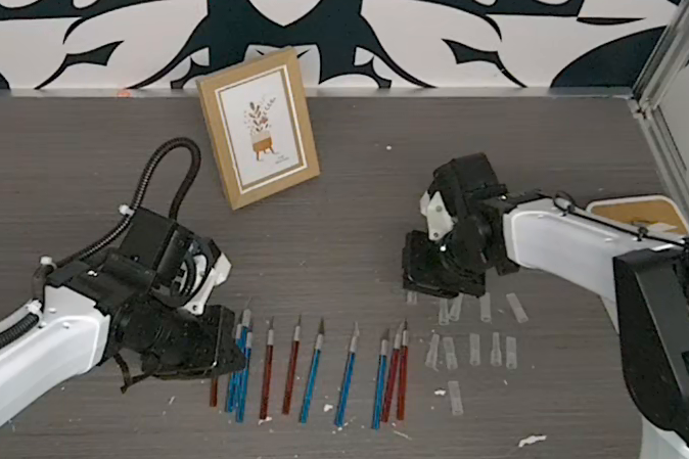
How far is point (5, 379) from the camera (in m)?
0.52
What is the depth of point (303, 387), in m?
0.93
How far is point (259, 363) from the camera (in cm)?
94.8
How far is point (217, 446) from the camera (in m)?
0.89
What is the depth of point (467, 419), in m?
0.90
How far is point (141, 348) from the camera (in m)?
0.73
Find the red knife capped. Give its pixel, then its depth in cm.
(287, 393), 92.2 cm
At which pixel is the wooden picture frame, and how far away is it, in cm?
(257, 118), 106.2 cm
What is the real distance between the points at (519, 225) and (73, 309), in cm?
41.5
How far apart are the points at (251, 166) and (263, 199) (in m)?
0.05
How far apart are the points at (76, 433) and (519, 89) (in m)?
0.87
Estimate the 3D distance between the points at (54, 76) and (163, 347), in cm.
64.3
